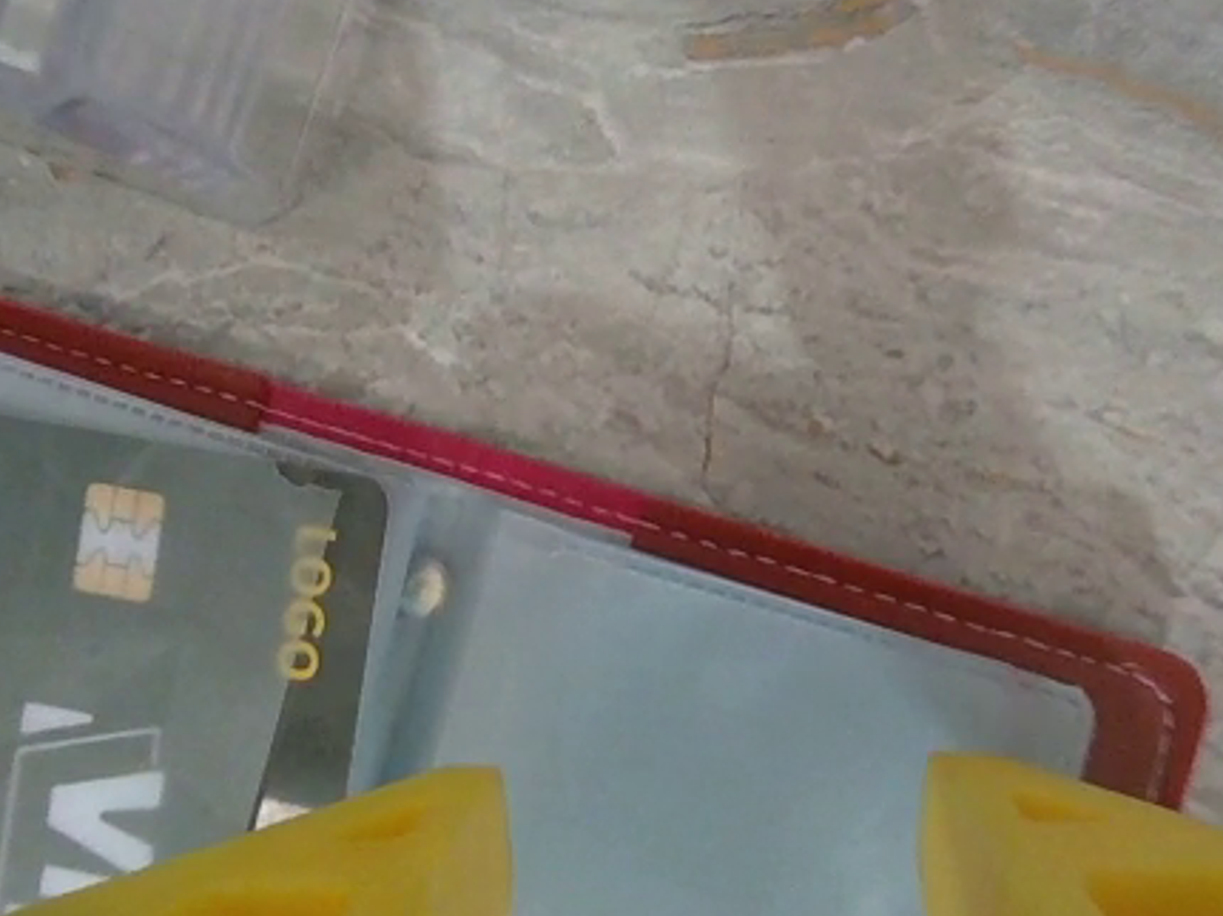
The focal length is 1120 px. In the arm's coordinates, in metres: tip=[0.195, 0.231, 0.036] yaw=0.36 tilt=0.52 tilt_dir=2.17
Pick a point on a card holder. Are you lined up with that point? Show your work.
Card holder: at (729, 706)
Where the gripper would land: (743, 748)
Gap right in the image ≈ -0.001 m
Gap up in the image ≈ 0.005 m
Image right, in the arm's axes = (cos(yaw), sin(yaw)) = (cos(0.36), sin(0.36)) = (0.936, 0.352)
Image up, in the arm's axes = (-sin(yaw), cos(yaw)) = (-0.352, 0.936)
Move = gap right · image right + gap up · image up = -0.001 · (0.936, 0.352) + 0.005 · (-0.352, 0.936) = (-0.003, 0.004) m
Target = tip + move = (0.195, 0.231) + (-0.003, 0.004) = (0.192, 0.235) m
Length of the move = √((-0.003)² + 0.004²) = 0.005 m
Lined up (within 0.02 m)? 0.005 < 0.02, so yes
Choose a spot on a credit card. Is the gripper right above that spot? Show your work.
Credit card: at (75, 678)
Where the gripper would land: (743, 748)
Gap right in the image ≈ -0.067 m
Gap up in the image ≈ 0.009 m
Image right, in the arm's axes = (cos(yaw), sin(yaw)) = (cos(0.36), sin(0.36)) = (0.936, 0.352)
Image up, in the arm's axes = (-sin(yaw), cos(yaw)) = (-0.352, 0.936)
Move = gap right · image right + gap up · image up = -0.067 · (0.936, 0.352) + 0.009 · (-0.352, 0.936) = (-0.066, -0.015) m
Target = tip + move = (0.195, 0.231) + (-0.066, -0.015) = (0.129, 0.216) m
Length of the move = √((-0.066)² + (-0.015)²) = 0.068 m
Lined up (within 0.02 m)? 0.068 ≥ 0.02, so no
